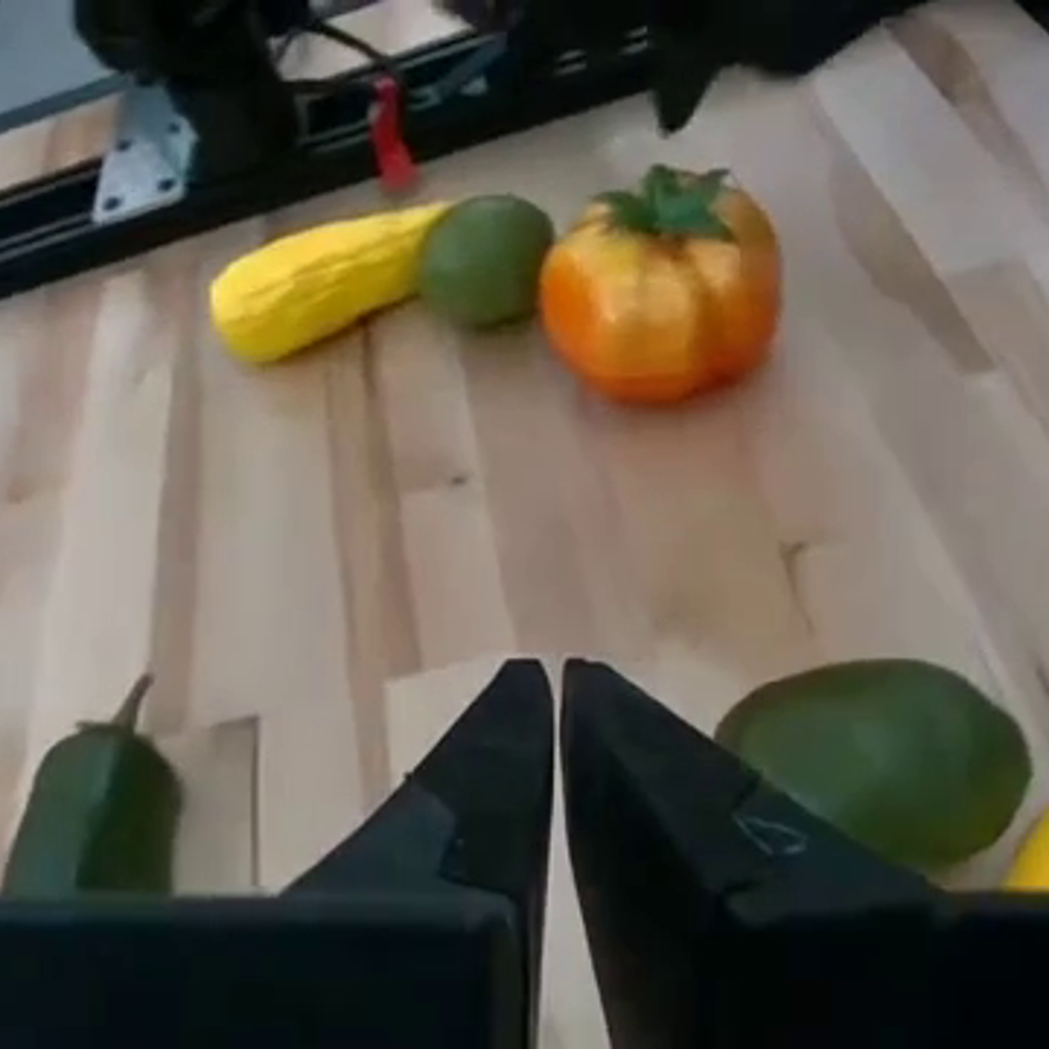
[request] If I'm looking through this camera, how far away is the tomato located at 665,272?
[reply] That's 11.8 inches.
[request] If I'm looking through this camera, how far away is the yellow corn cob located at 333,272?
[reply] That's 15.2 inches.
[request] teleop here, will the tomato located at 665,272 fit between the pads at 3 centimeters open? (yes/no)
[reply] no
